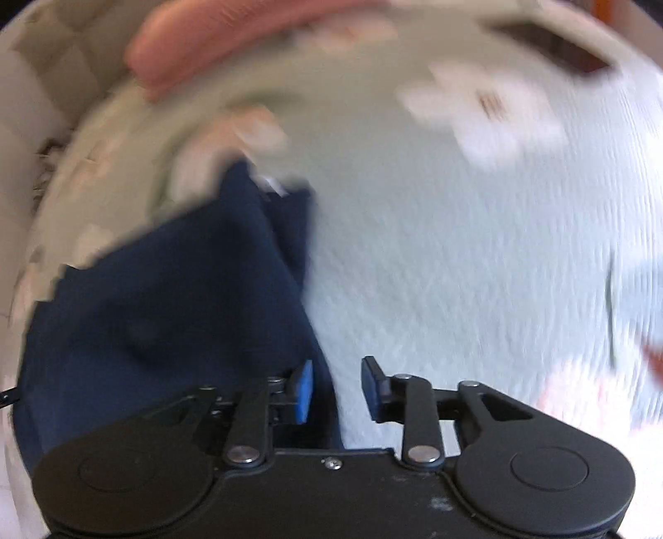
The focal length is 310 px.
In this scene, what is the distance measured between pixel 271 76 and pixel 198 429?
0.504 metres

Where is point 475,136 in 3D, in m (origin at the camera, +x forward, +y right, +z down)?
(0.256, 0.136, -0.151)

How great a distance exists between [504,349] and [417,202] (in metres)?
0.135

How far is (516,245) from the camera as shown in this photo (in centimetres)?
20.5

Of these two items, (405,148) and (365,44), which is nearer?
(405,148)

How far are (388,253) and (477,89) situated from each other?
25.5 centimetres

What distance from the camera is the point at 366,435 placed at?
0.573 feet

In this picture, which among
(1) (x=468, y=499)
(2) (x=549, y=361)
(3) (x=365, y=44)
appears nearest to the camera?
(1) (x=468, y=499)

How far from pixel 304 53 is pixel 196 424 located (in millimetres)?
552

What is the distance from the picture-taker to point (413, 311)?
205 millimetres

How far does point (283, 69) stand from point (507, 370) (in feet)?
1.661

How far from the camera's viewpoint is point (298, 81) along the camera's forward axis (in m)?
0.368

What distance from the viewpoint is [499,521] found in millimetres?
35

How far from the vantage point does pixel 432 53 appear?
33.0 cm

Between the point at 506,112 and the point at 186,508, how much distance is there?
0.387 meters

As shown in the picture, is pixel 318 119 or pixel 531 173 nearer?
pixel 531 173

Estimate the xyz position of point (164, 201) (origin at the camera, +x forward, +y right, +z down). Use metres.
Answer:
(0.345, -0.226, -0.115)

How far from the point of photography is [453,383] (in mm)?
181

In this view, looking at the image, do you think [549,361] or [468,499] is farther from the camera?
[549,361]

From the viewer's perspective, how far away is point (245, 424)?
0.215ft

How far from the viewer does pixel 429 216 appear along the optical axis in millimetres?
233

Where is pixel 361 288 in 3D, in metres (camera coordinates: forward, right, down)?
(0.222, 0.017, 0.000)

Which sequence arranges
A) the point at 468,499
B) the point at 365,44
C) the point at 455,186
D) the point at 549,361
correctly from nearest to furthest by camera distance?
the point at 468,499 < the point at 549,361 < the point at 455,186 < the point at 365,44
